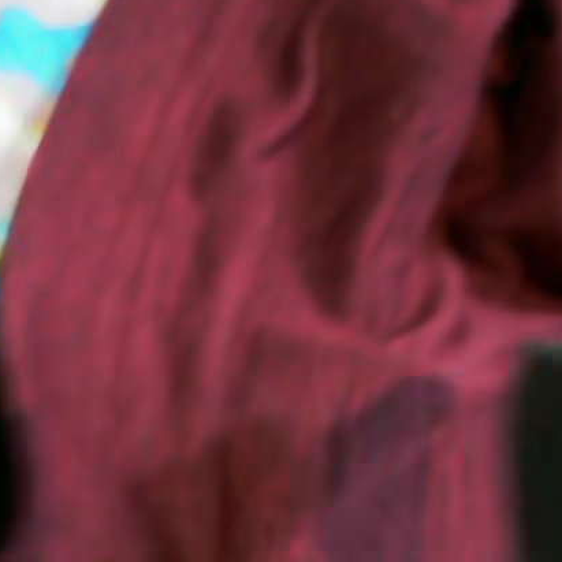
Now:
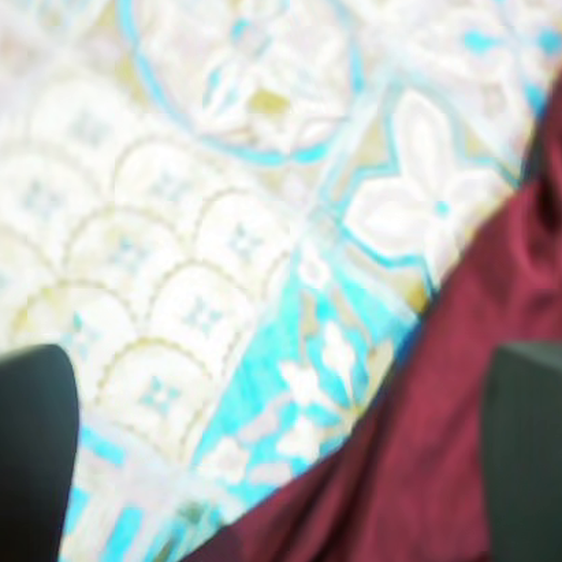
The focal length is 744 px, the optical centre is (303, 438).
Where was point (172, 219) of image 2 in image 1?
out of view
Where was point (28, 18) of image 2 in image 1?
out of view
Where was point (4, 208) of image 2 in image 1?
out of view
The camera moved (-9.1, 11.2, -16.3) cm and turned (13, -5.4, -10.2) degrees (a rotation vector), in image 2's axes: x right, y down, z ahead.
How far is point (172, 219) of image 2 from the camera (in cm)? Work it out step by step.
Match in image 1: out of view, so can't triangulate
Estimated depth ≈ 22.9 cm
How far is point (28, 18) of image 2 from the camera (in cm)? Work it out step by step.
Match in image 1: out of view, so can't triangulate
Estimated depth ≈ 21.7 cm
